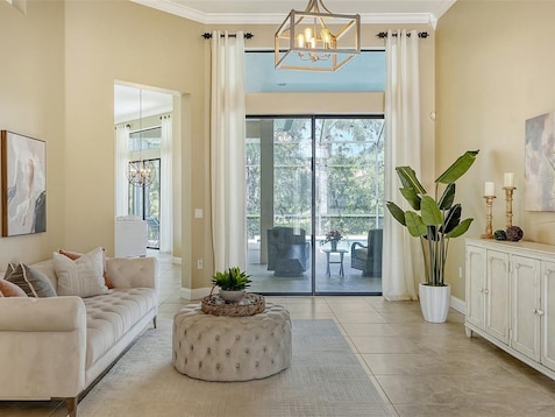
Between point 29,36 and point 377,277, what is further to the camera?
point 377,277

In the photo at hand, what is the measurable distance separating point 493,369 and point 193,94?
4919 mm

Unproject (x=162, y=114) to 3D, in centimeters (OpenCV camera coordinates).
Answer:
(-290, -235, 1163)

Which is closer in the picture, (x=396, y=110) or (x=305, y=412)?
(x=305, y=412)

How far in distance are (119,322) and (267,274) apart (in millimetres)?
3444

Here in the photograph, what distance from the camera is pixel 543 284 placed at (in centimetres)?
357

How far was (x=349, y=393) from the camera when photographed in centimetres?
342

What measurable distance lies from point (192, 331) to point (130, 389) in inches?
23.9

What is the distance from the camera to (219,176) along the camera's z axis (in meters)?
6.55

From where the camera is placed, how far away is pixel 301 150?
22.8 feet

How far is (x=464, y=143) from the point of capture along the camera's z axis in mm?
5865

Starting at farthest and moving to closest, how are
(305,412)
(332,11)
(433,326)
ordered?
(332,11) > (433,326) > (305,412)

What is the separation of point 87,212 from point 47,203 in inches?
24.7

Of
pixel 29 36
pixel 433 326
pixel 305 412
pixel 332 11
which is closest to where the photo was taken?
pixel 305 412

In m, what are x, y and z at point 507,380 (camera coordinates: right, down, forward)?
(1.82, 1.36, 3.76)

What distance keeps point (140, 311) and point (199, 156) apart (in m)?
2.83

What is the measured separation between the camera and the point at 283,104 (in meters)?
6.79

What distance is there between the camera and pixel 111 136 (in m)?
5.68

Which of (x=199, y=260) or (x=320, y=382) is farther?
(x=199, y=260)

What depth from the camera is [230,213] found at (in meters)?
6.61

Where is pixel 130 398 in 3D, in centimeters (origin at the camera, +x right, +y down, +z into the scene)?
(-104, 135, 328)

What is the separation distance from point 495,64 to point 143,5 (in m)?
4.33

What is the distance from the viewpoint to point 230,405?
10.4 ft
